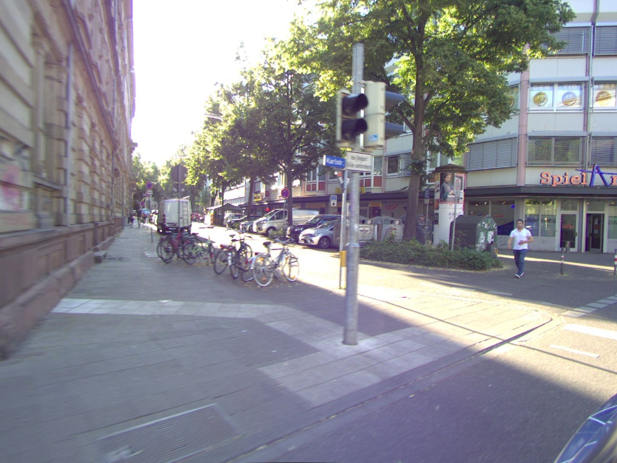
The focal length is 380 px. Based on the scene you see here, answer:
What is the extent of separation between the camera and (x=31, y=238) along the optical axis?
4548 millimetres

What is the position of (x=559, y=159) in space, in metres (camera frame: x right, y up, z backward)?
(14.39, 3.97, -22.51)

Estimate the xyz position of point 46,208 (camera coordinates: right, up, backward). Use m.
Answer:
(-4.60, 0.38, -6.53)

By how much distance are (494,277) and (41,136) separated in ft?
35.4

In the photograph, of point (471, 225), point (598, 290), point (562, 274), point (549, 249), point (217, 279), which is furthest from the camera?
point (549, 249)

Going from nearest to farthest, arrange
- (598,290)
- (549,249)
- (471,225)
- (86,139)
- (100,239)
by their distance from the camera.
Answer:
(598,290) → (86,139) → (100,239) → (471,225) → (549,249)

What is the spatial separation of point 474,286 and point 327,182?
27.0 meters

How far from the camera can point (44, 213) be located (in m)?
6.34

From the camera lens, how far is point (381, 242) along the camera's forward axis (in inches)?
615

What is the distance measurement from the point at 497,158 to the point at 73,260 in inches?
910

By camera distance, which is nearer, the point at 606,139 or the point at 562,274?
the point at 562,274

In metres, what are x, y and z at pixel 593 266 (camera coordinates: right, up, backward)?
(10.42, -1.22, -14.46)

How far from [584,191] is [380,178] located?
1317 cm

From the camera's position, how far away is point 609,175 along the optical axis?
22247 millimetres

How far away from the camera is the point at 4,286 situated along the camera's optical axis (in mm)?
3784

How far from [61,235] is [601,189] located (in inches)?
984

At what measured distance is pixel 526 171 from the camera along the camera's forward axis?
2256cm

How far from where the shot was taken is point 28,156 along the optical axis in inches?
190

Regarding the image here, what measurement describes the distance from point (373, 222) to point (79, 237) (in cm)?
1172

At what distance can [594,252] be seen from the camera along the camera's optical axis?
20593mm

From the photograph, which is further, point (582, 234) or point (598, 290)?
point (582, 234)

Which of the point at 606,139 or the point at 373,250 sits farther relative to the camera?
the point at 606,139

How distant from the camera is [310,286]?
810 centimetres
